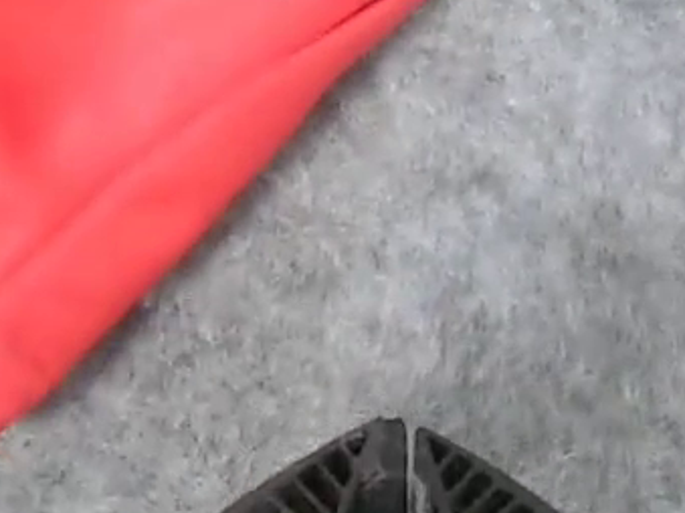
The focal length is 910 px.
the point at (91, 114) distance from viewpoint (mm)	187
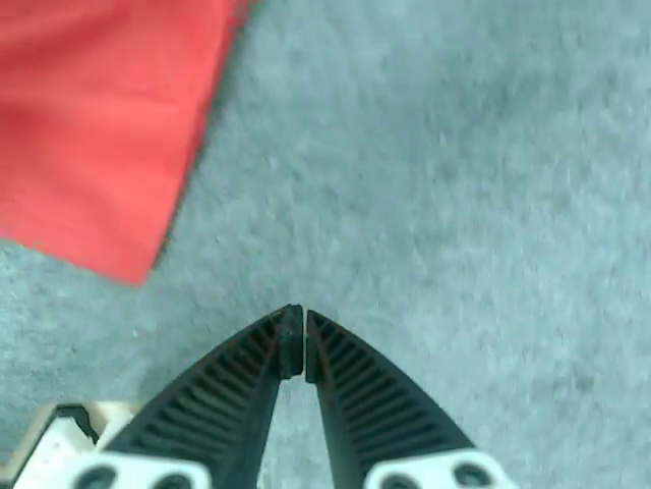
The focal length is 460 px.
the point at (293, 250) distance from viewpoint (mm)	256
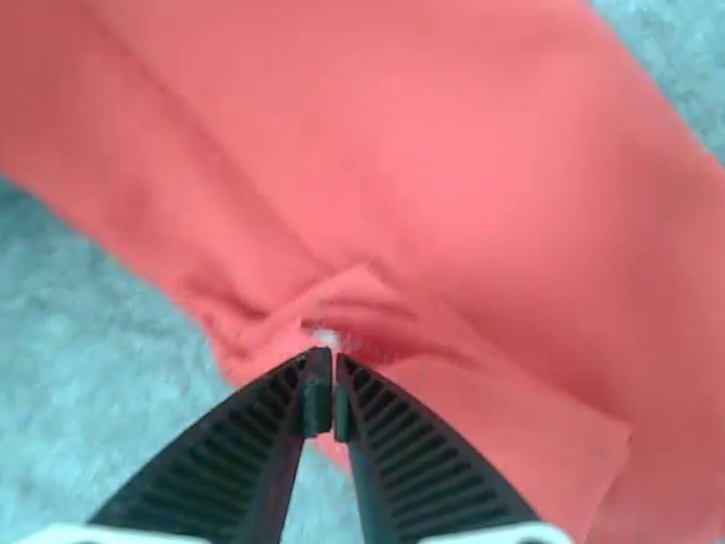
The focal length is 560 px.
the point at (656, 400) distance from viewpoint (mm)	182
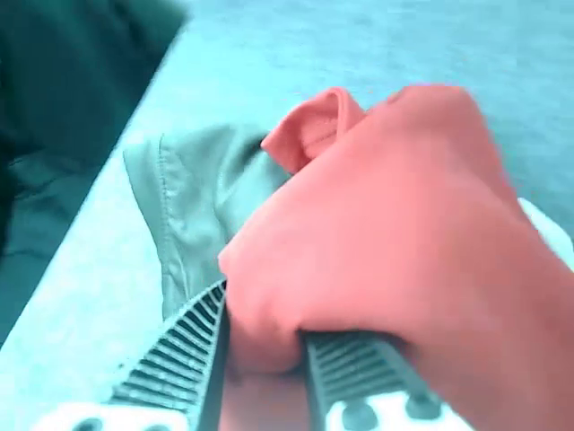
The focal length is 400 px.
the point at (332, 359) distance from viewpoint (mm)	95
